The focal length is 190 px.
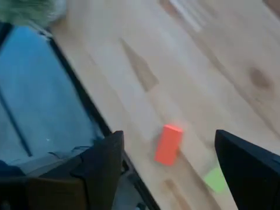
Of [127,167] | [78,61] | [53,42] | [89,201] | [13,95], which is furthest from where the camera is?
[13,95]

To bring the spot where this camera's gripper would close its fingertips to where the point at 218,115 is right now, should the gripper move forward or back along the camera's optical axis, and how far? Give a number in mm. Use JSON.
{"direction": "forward", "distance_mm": 169}

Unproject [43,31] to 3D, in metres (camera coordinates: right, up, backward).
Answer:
(-0.218, 0.168, -0.445)

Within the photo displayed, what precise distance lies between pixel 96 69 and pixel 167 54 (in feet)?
0.498

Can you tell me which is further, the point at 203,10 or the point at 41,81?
the point at 41,81

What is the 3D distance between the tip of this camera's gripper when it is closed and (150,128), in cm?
22.5

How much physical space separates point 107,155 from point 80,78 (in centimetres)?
35.2

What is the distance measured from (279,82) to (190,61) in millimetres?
127

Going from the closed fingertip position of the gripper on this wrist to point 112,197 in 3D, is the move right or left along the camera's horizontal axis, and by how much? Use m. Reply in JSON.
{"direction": "left", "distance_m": 0.031}

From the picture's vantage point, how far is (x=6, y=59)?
1243 millimetres

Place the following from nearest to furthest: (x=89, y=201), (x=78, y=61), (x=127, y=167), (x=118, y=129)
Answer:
1. (x=89, y=201)
2. (x=127, y=167)
3. (x=118, y=129)
4. (x=78, y=61)

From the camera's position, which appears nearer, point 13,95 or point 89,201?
point 89,201

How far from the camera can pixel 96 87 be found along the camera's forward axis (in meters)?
0.386

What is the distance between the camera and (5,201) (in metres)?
0.039

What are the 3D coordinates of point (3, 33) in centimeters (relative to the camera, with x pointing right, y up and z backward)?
(-34.3, 18.1, -50.0)

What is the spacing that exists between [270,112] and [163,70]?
17.0 cm

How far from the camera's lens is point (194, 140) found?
0.973ft

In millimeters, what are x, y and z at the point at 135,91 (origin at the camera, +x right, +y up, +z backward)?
(-7, 25, -343)

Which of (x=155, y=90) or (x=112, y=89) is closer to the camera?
(x=155, y=90)

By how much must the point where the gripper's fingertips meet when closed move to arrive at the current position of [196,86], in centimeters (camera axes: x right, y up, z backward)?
(7.1, 4.8, -18.3)

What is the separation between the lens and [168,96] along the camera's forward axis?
314 millimetres

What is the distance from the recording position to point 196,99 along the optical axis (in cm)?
29.2

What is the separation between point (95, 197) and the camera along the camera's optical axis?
0.070 m

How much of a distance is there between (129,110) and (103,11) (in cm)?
19.8

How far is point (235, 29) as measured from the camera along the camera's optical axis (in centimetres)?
26.1

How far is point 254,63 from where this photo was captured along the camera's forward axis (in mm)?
251

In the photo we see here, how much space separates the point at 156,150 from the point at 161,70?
0.449 ft
